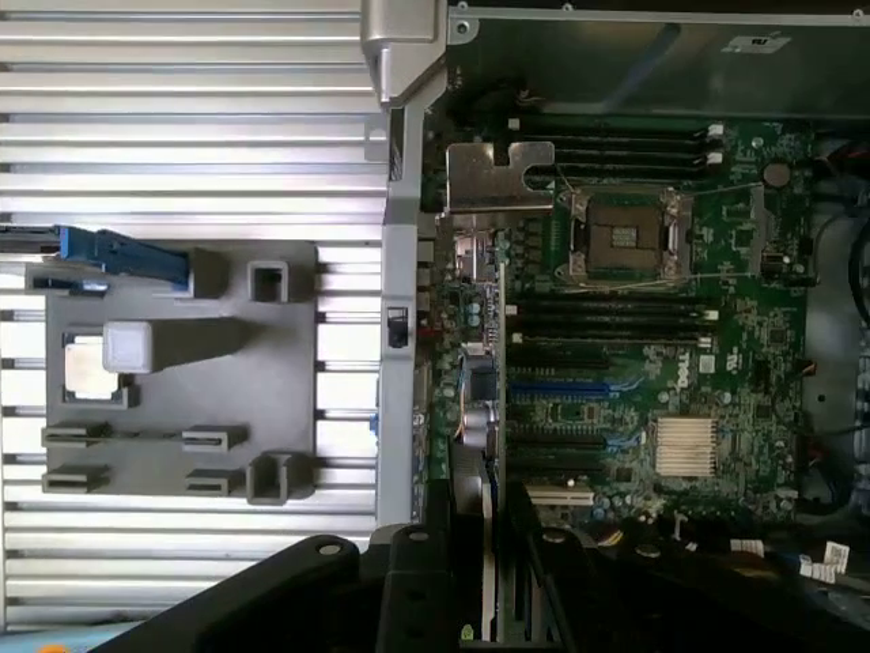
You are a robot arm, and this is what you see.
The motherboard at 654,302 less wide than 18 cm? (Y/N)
N
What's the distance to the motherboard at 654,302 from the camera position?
40.1 cm
